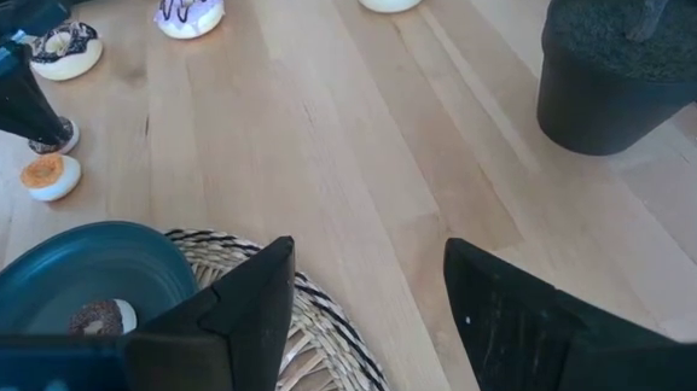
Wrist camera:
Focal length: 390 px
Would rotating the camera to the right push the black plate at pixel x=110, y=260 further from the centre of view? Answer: yes
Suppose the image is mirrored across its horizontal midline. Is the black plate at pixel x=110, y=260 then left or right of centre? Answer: left
